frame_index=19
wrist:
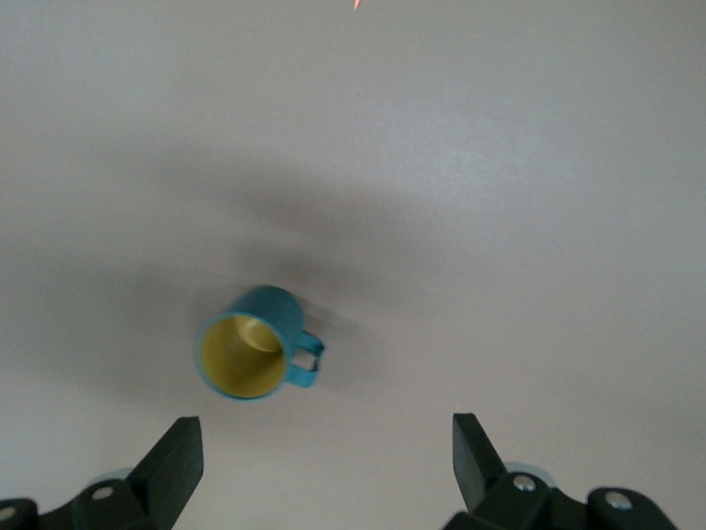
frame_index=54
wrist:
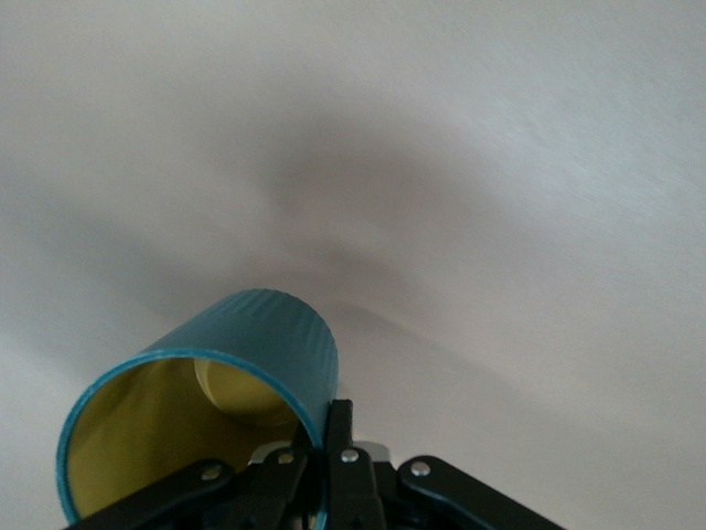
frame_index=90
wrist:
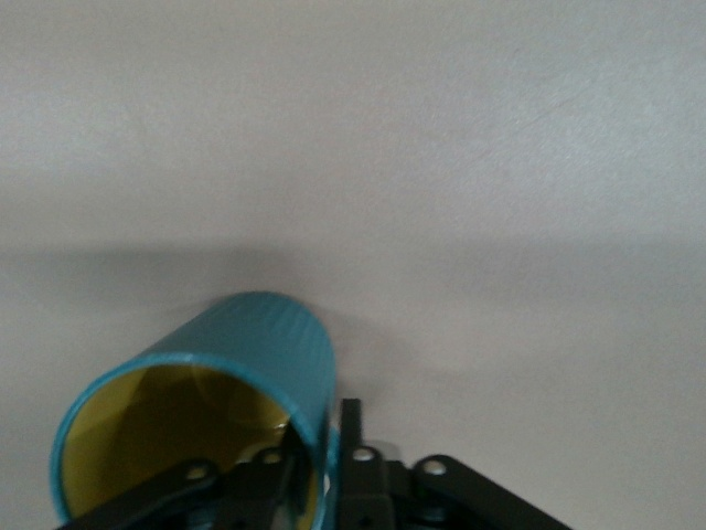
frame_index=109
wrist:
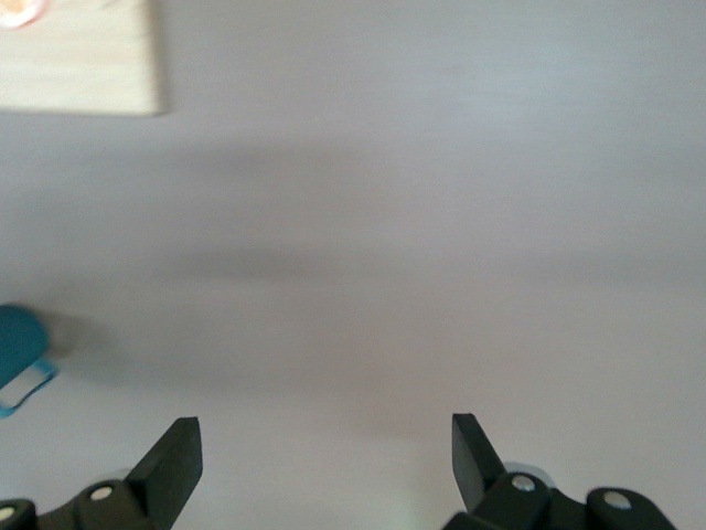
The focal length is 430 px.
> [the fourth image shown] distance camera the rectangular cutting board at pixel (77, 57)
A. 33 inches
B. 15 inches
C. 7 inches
B.
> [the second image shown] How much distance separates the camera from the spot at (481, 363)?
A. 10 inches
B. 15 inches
A.
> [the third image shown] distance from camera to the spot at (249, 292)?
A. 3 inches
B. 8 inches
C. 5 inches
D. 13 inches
B.
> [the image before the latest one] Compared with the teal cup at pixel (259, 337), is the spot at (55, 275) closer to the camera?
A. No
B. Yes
A.
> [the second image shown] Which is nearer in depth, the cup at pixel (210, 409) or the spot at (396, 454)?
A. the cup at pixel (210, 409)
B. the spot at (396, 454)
A.
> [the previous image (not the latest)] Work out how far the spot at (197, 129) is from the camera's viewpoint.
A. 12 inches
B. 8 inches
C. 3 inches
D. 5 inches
B.
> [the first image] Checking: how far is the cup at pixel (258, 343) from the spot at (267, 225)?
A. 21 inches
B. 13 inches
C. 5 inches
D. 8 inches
C.
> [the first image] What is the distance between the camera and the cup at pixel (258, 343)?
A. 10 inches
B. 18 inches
B.
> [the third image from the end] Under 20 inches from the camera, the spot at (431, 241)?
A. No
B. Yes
B.
